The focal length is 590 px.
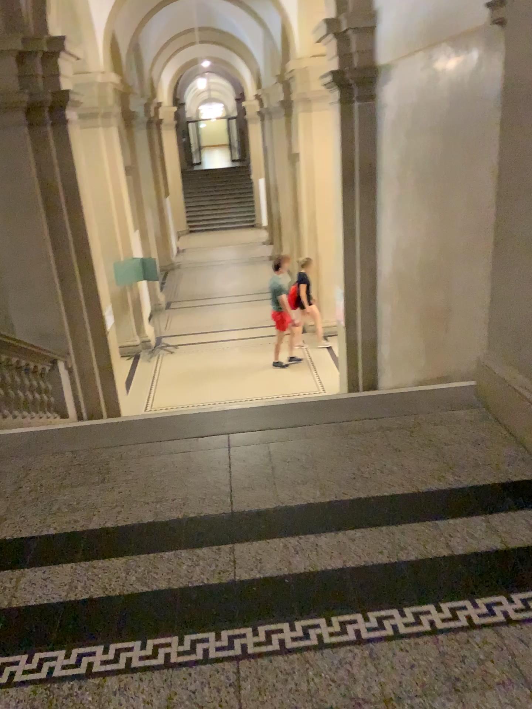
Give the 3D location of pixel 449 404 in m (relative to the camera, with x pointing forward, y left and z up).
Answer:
(3.26, -1.02, -0.32)

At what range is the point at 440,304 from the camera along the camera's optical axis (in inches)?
182

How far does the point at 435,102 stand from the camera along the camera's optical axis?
4211mm

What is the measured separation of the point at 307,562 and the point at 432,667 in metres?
0.58

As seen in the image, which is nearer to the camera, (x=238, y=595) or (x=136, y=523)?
(x=238, y=595)

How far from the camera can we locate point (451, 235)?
4363mm

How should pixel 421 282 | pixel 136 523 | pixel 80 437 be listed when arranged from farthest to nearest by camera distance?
pixel 421 282
pixel 80 437
pixel 136 523

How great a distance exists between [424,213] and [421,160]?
1.29 ft

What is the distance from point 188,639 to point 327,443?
1.32m

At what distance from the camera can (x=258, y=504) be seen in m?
2.55

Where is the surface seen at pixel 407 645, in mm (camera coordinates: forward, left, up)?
(1792, -433, -907)

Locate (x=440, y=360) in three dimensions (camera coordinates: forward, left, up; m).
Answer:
(4.76, -1.42, -0.11)

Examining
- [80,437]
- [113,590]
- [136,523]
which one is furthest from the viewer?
[80,437]

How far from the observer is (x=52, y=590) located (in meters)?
2.14

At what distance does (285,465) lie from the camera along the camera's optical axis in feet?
9.27

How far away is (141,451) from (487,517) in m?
1.69

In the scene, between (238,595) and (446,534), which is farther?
(446,534)

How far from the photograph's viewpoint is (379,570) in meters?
2.10

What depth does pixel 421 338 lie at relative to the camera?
16.2 ft

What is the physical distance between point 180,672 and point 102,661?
25 centimetres

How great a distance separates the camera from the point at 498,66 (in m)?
3.64

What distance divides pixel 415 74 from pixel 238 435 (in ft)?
10.2

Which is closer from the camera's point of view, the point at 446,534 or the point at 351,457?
the point at 446,534
